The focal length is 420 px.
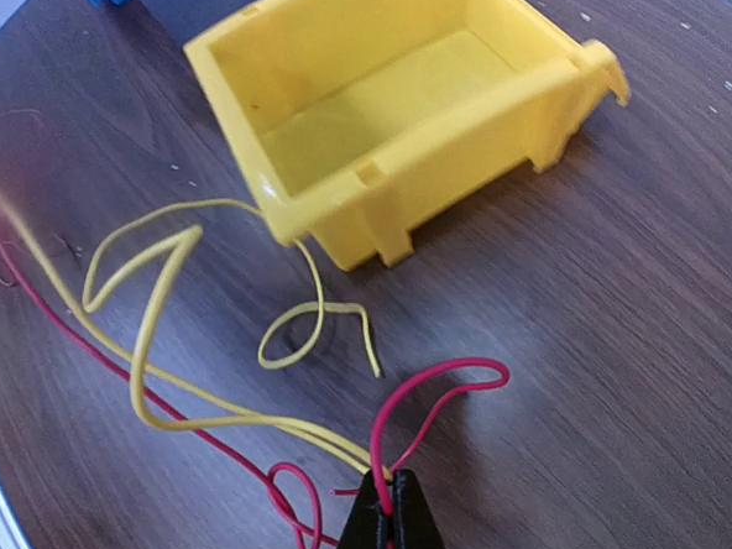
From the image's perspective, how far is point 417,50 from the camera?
229 millimetres

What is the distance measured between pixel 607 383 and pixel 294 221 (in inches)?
6.00

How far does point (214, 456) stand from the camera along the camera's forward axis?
0.187m

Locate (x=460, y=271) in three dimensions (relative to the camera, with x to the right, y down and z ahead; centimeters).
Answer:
(4.4, -0.1, 19.2)

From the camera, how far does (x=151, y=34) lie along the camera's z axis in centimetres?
29.5

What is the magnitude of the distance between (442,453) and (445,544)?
0.145 ft

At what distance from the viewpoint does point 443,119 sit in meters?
0.126

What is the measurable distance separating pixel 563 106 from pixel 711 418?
0.166 m

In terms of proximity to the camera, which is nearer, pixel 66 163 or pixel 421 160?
pixel 421 160

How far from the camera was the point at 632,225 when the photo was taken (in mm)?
182

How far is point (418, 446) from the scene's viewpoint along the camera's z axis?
174 millimetres

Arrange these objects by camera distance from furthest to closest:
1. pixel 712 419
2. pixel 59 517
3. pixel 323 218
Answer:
pixel 59 517
pixel 712 419
pixel 323 218

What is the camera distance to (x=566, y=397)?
0.549 ft

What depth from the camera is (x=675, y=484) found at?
0.144 metres

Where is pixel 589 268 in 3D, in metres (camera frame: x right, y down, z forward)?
(0.106, -0.002, 0.180)

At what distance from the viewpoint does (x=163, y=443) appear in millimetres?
194

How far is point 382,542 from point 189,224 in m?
0.207

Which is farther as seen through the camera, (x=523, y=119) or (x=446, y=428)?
(x=446, y=428)

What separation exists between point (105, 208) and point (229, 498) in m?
0.199

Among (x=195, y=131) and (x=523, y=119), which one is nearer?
(x=523, y=119)

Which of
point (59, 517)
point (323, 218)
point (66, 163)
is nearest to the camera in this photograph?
point (323, 218)

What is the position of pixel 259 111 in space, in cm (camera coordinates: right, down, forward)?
(-5.9, -8.8, 21.2)

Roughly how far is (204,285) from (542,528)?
0.675 feet
